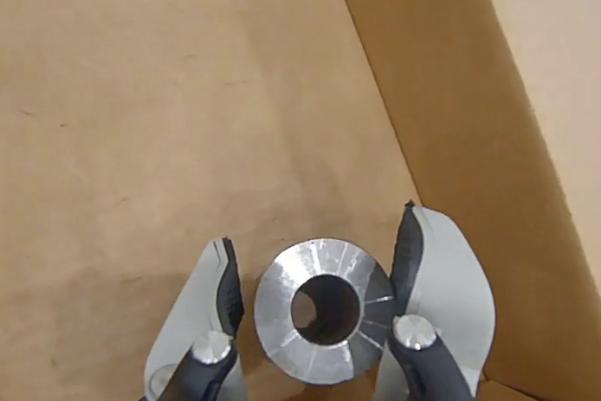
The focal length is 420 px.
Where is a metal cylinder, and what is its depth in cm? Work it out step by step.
Position in the image: (344, 339)
Edge pixels: (301, 381), (344, 241)
Span in pixels = √((344 − 301)² + (381 − 241)²) = 146 px
True span ≈ 3.7 cm
Depth = focal length × true span / span in pixels = 420 × 3.7 / 146 = 10.6 cm
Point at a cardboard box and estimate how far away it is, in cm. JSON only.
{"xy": [86, 43], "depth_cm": 15.0}
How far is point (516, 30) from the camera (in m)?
0.11
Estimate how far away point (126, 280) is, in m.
0.15
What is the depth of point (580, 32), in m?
0.14
